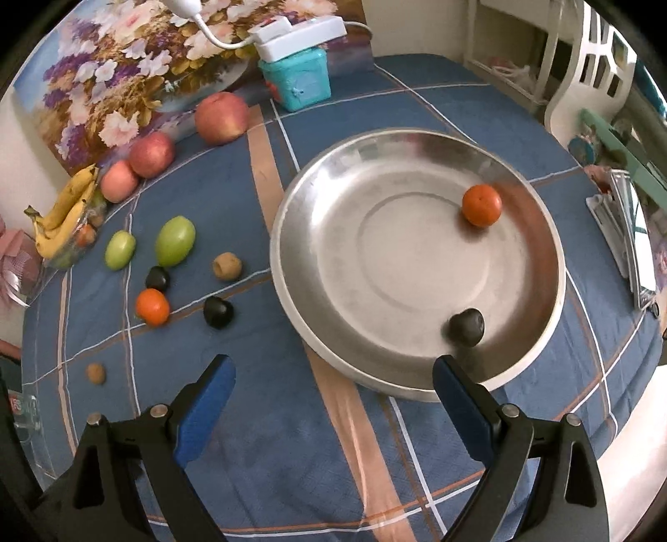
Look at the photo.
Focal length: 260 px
depth order the big round stainless-steel plate at (325, 233) vs the teal box at (298, 83) - farther	the teal box
depth order the surface at (542, 233) vs the dark fruit at (158, 279) - farther	the dark fruit at (158, 279)
depth order the surface at (438, 441) vs the surface at (344, 228) - farther	the surface at (344, 228)
depth order the surface at (302, 504) vs the surface at (455, 137) - farther	the surface at (455, 137)
depth order the surface at (247, 124) vs the brown kiwi-like fruit at (227, 266) - farther	the surface at (247, 124)
the surface at (259, 328) z-depth	0.195 m
